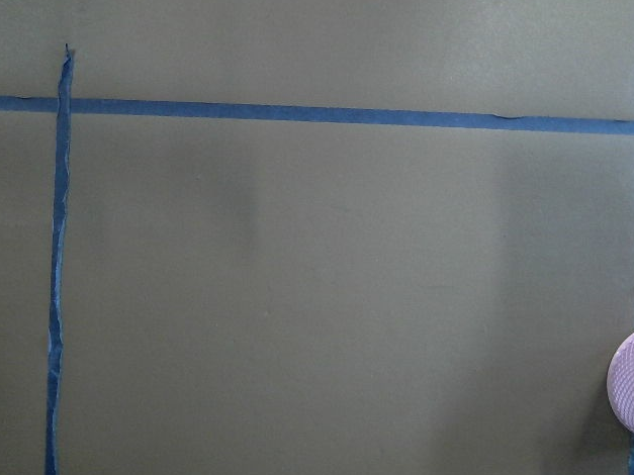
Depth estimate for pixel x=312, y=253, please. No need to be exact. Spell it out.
Thirty-two centimetres
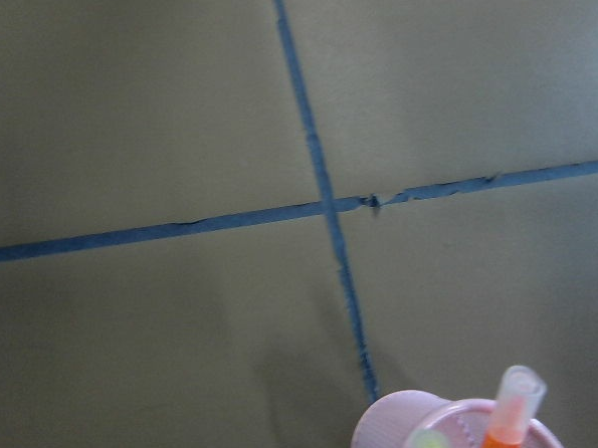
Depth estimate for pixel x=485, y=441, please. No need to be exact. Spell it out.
Twenty-two centimetres
